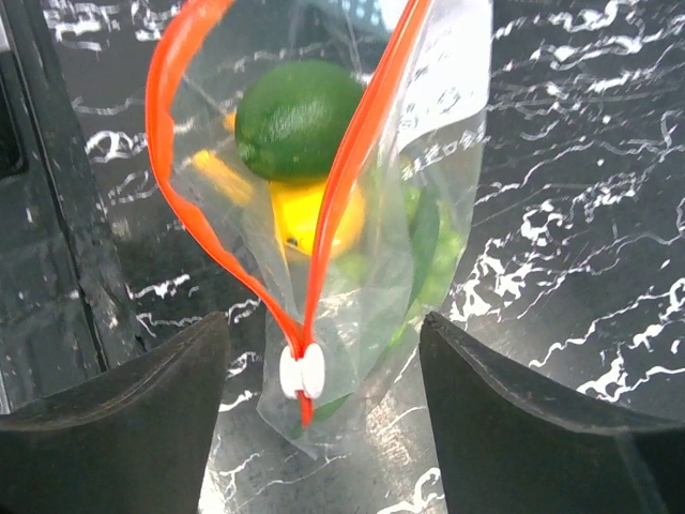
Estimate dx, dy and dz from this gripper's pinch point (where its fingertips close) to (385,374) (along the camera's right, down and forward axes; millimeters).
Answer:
(38, 65, 190)

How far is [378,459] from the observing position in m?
0.318

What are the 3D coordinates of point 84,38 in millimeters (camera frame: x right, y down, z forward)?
(-231, -196, 406)

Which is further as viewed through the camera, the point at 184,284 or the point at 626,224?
the point at 626,224

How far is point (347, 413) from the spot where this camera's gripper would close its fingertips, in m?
0.199

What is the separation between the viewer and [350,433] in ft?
1.057

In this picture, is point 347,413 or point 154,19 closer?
point 347,413

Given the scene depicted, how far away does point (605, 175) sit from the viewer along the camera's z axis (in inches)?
16.42

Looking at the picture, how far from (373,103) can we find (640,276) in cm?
34.8

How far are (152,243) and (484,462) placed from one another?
1.042 ft

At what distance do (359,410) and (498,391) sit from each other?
0.256 m

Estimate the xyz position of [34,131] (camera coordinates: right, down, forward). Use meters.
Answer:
(-0.257, -0.105, 0.377)

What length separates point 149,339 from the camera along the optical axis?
0.328m

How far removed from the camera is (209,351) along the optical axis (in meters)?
0.124

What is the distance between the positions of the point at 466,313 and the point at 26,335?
12.71 inches

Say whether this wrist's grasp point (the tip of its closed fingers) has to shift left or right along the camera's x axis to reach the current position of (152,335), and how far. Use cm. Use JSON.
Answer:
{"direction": "left", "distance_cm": 13.0}

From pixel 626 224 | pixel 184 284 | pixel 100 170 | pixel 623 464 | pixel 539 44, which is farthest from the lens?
pixel 539 44

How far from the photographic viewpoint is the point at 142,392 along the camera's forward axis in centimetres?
8.2

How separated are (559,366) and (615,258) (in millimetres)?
109

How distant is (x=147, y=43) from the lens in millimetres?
411

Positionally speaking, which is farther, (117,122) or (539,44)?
(539,44)

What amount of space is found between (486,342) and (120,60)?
39.0cm

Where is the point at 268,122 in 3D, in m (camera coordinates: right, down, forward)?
(-0.037, -0.067, 0.230)

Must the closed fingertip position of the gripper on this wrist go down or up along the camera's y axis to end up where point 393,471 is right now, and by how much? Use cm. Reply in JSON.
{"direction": "down", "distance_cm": 12.7}

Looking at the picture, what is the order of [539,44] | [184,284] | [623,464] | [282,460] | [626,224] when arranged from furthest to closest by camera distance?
[539,44]
[626,224]
[184,284]
[282,460]
[623,464]

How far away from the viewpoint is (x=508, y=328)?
360 millimetres

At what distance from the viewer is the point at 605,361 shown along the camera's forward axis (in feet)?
1.180
